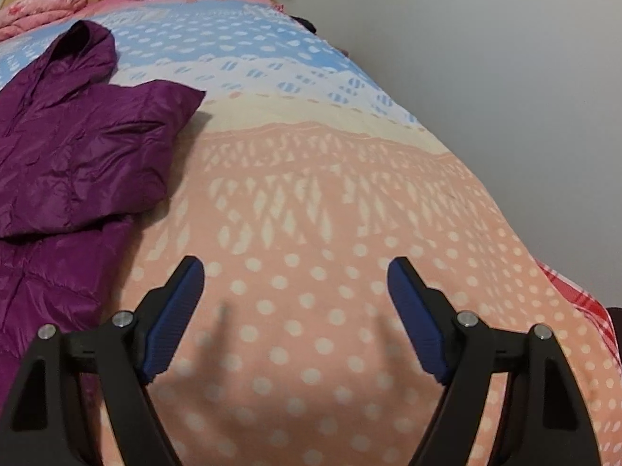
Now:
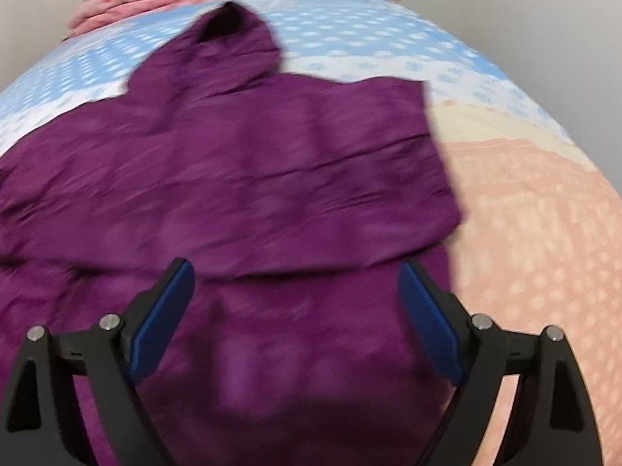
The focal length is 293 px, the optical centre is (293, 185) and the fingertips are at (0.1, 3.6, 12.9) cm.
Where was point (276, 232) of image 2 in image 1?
[29, 206]
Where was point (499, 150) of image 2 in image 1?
[270, 134]
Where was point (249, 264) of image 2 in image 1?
[8, 227]
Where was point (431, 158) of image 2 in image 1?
[145, 145]
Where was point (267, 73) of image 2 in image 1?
[84, 86]
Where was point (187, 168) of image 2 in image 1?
[5, 166]
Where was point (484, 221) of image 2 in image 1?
[205, 202]
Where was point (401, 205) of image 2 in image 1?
[107, 185]
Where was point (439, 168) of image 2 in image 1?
[147, 154]
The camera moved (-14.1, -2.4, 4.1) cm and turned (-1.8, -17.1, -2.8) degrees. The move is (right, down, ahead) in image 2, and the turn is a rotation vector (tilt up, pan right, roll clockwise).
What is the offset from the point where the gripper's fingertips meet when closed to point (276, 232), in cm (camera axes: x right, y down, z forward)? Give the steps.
Match in image 1: (29, 206)
Lens distortion: too large to triangulate
Depth ≈ 16.8 cm
Right of the camera = (x − centre x) × depth / focal length = (276 − 293) × 16.8 / 293 = -1.0 cm
Down from the camera = (y − centre y) × depth / focal length = (232 − 185) × 16.8 / 293 = 2.7 cm
From the fingertips = (right, down, depth) − fingertips = (-1.0, 2.7, 16.8) − (0.1, 3.6, 12.9) = (-1.1, -0.9, 3.9) cm
Is that point where the fingertips would close? no
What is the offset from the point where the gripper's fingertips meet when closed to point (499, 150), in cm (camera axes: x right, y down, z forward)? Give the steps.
Match in image 1: (270, 134)
Lens distortion: too large to triangulate
Depth ≈ 23.3 cm
Right of the camera ≈ 20.3 cm
Down from the camera ≈ -3.5 cm
From the fingertips = (right, down, depth) − fingertips = (20.3, -3.5, 23.3) − (0.1, 3.6, 12.9) = (20.2, -7.1, 10.4) cm
Is that point where the fingertips would close? no
